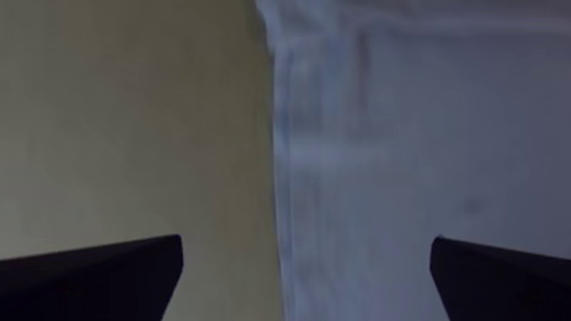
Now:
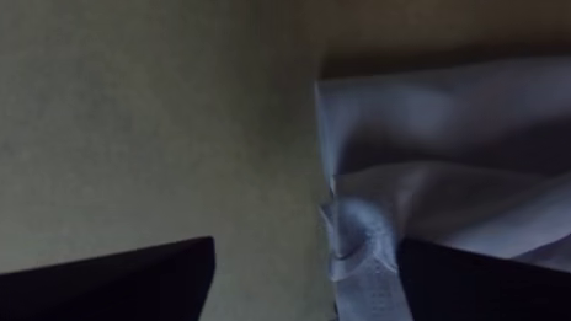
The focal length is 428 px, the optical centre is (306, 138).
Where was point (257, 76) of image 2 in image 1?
out of view
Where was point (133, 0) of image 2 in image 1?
out of view
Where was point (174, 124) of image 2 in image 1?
out of view
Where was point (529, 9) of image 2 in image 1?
out of view
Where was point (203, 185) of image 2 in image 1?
out of view
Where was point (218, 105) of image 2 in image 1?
out of view
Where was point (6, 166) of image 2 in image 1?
out of view
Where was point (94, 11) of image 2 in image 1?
out of view
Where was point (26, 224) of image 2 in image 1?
out of view
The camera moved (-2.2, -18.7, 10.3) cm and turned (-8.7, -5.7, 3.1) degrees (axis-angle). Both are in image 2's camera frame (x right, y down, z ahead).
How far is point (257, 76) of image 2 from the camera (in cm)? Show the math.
In image 1: out of view, so can't triangulate
Estimated depth ≈ 14.2 cm
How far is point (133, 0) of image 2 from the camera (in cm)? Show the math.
In image 1: out of view, so can't triangulate
Estimated depth ≈ 14.0 cm
